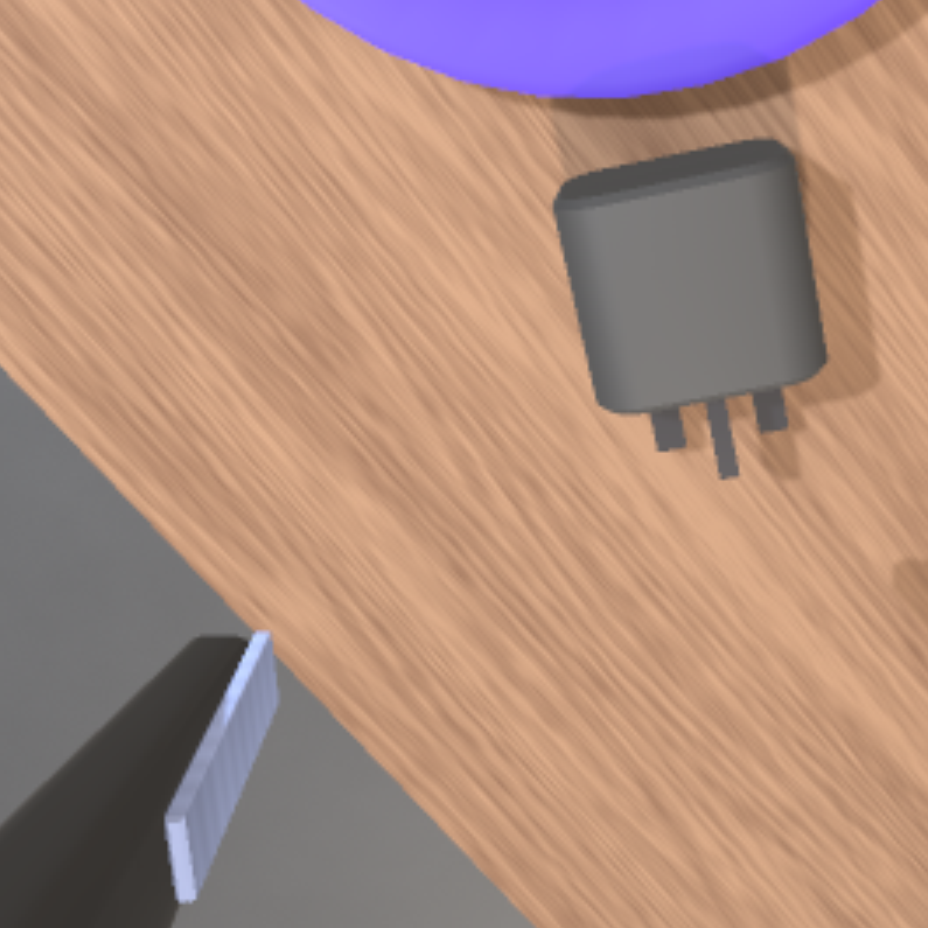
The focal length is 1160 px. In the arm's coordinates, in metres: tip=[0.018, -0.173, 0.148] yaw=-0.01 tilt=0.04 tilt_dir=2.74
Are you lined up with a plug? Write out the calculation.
Plug: pixel (695, 285)
Going straight down, the gripper lands at: (674, 284)
Error right in the picture: about 0.003 m
Error up in the picture: about -0.001 m
Picture right, in the arm's axes = (cos(yaw), sin(yaw)) = (cos(-0.01), sin(-0.01)) = (1.000, -0.010)
Picture up, in the arm's axes = (-sin(yaw), cos(yaw)) = (0.010, 1.000)
Move = error right * picture right + error up * picture up = 0.003 * (1.000, -0.010) + (-0.001) * (0.010, 1.000) = (0.003, -0.001) m
New position = tip + move = (0.018, -0.173) + (0.003, -0.001) = (0.021, -0.174) m
Distance to move = sqrt(0.003^2 + (-0.001)^2) = 0.003 m
Lined up (within 0.02 m)? 0.003 < 0.02, so yes
